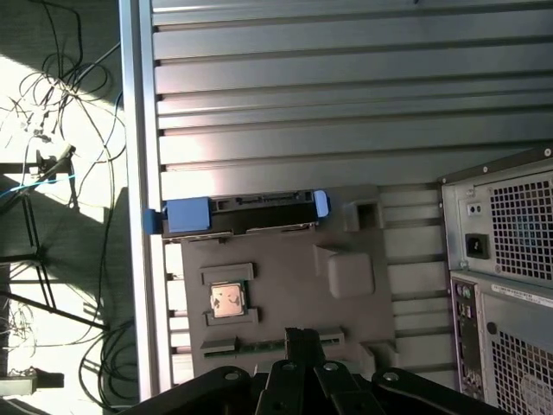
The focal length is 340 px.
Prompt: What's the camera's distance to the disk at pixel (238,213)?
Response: 0.219 m.

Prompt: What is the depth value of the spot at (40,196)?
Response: 1.196 m.

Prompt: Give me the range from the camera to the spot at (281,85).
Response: 0.383 m.

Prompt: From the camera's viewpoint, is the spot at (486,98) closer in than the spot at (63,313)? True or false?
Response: True.

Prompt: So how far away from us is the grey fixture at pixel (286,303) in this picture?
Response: 0.366 m.

